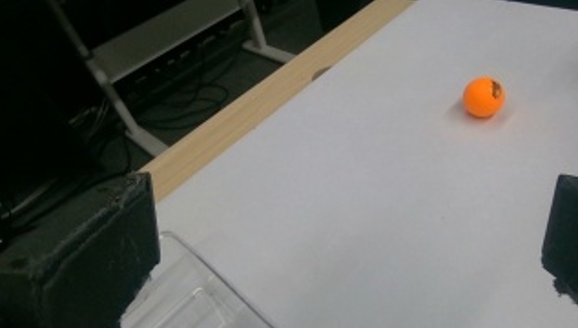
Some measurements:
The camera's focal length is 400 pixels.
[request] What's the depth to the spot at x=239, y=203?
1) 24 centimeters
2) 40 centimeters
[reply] 2
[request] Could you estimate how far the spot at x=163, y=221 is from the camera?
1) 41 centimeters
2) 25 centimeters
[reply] 1
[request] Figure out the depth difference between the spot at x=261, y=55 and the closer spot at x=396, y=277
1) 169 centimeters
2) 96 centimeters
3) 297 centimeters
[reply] 1
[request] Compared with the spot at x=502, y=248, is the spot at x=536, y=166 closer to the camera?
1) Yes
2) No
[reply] 2
